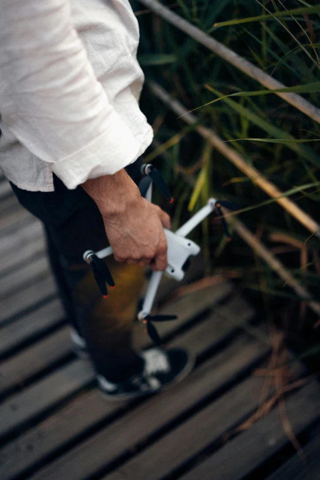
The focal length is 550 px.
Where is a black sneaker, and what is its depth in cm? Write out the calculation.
Position in the image: (151, 374)
Edges: (103, 395), (192, 356)
Size in pixels = √((192 - 103)² + (395 - 356)²) = 97 px
Physical size ≈ 28.0 cm
Distance from the camera = focal length × physical size / size in pixels = 550 × 28.0 / 97 = 158.8 cm
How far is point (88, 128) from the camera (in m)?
0.95
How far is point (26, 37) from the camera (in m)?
0.87
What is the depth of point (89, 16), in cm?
95.0
